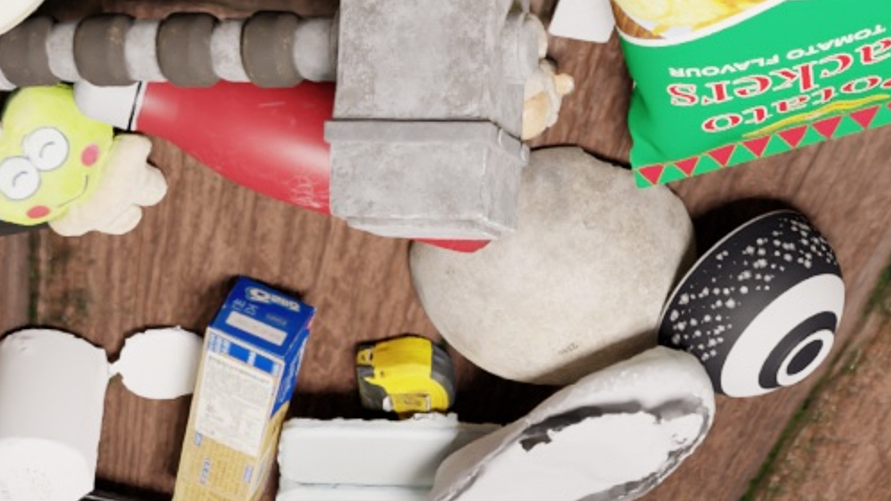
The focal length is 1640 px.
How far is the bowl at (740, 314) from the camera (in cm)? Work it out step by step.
Edges: (825, 237), (708, 375)
True size ~ 10.9 cm
Size in pixels = sqrt((825 - 708)**2 + (375 - 237)**2) = 181 px
Depth = focal length * true size / size in pixels = 1640 * 10.9 / 181 = 98.8 cm
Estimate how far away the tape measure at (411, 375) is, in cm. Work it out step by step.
Edges: (355, 375), (454, 375)
True size ~ 6.6 cm
Size in pixels = 454 - 355 = 99 px
Depth = focal length * true size / size in pixels = 1640 * 6.6 / 99 = 109.3 cm
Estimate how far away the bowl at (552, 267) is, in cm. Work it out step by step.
Edges: (459, 354), (668, 188)
True size ~ 16.2 cm
Size in pixels = sqrt((668 - 459)**2 + (354 - 188)**2) = 267 px
Depth = focal length * true size / size in pixels = 1640 * 16.2 / 267 = 99.5 cm
